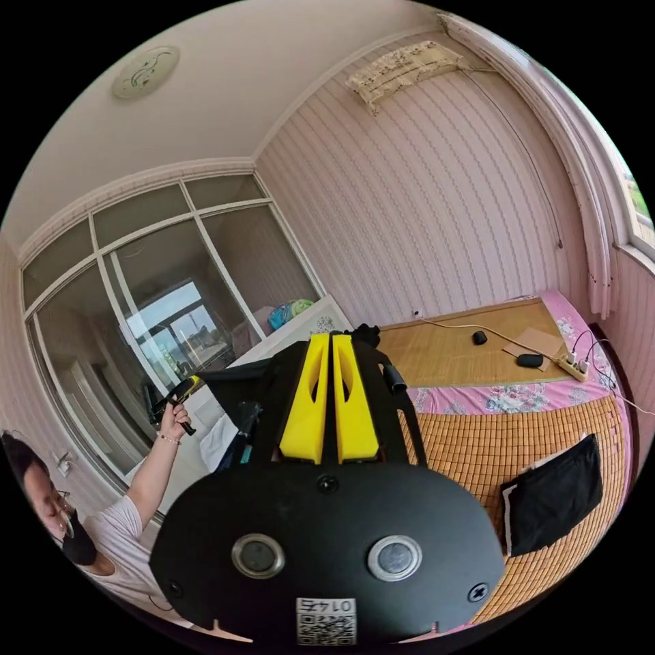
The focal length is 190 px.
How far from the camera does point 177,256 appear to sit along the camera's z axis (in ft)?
3.762

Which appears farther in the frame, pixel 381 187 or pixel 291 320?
pixel 291 320

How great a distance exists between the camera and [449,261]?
1.166 metres

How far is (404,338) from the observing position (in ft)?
4.655

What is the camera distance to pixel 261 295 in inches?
65.22

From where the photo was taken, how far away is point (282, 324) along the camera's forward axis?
1.693m

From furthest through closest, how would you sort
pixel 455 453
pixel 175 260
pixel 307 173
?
pixel 307 173 → pixel 175 260 → pixel 455 453

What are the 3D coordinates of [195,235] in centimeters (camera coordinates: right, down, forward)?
(-110.3, -81.5, 123.7)

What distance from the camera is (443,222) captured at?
105.0 centimetres

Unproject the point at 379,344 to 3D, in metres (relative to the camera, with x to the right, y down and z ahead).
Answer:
(0.423, 0.096, 1.542)

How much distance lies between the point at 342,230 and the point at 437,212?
0.798 meters

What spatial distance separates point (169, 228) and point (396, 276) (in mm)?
1923

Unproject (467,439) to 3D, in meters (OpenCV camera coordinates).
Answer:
(0.517, 0.392, 0.530)

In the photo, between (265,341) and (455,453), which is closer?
(455,453)

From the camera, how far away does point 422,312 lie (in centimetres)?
149.5

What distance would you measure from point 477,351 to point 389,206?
3.838 feet

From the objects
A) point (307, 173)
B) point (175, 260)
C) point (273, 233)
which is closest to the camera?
point (175, 260)

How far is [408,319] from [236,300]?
4.841 ft

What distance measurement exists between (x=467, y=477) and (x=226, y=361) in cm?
155.4

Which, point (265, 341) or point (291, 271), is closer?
point (265, 341)

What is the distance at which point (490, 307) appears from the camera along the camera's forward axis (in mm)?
1122

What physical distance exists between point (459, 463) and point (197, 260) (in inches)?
77.97

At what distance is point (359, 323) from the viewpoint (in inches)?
76.30
